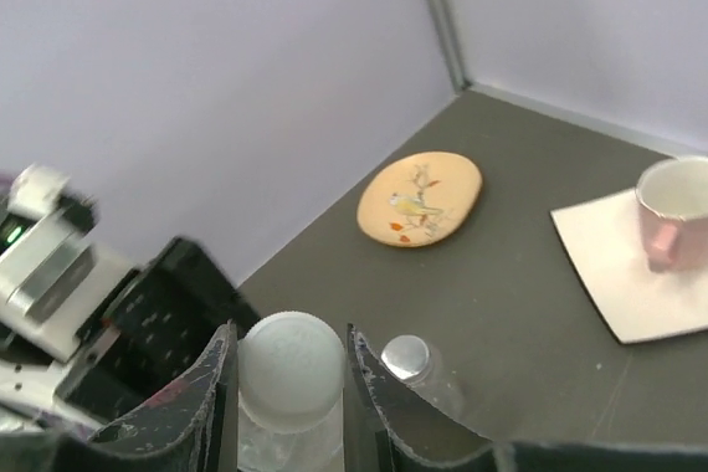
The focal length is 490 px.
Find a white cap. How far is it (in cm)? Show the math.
Location: (292, 355)
Endpoints: (292, 312), (292, 432)
Size in the image = 432 - 312 = 120 px
Real size ≈ 3.3 cm
Depth = focal length · real size / size in the image = 490 · 3.3 / 120 = 13.5 cm
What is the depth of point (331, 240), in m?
0.852
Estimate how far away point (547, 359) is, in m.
0.569
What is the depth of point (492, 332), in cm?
62.0
